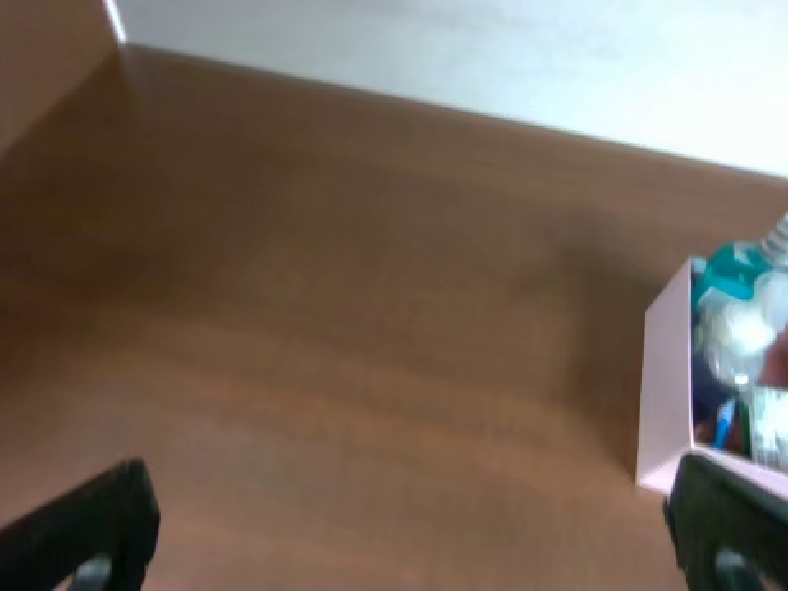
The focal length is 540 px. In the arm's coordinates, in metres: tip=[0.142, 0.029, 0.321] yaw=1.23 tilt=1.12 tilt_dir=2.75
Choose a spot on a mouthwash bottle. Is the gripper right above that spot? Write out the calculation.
Mouthwash bottle: at (742, 260)
Spot straight below the gripper: below the image
Offset right in the image ≈ 0.290 m
Offset up in the image ≈ 0.261 m
Image right, in the arm's axes = (cos(yaw), sin(yaw)) = (cos(1.23), sin(1.23)) = (0.334, 0.942)
Image up, in the arm's axes = (-sin(yaw), cos(yaw)) = (-0.942, 0.334)
Move = offset right * image right + offset up * image up = 0.290 * (0.334, 0.942) + 0.261 * (-0.942, 0.334) = (-0.149, 0.360) m
Goal = tip + move = (0.142, 0.029) + (-0.149, 0.360) = (-0.007, 0.389) m
Length of the move = sqrt((-0.149)^2 + 0.360^2) = 0.390 m
Lined up (within 0.02 m)? 0.390 >= 0.02, so no
